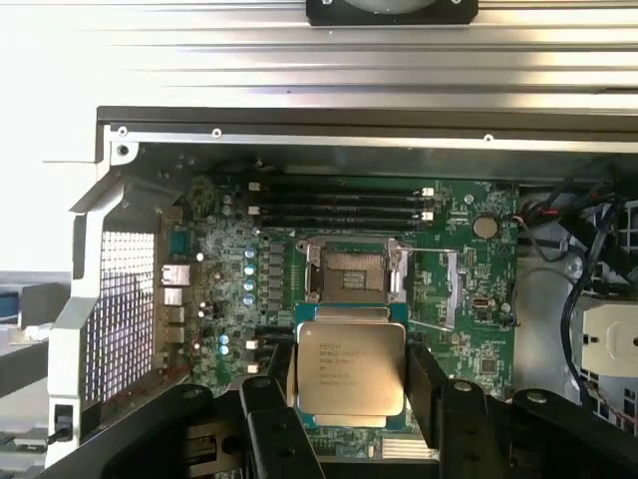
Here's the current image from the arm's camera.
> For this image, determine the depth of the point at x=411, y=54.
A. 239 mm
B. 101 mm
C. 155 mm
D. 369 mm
D
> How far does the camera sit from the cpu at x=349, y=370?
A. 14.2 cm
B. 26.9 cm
A
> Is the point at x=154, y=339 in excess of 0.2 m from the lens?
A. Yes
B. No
A
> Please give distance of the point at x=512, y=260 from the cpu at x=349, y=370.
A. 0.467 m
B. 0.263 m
B
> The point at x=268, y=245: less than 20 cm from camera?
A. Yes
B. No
B
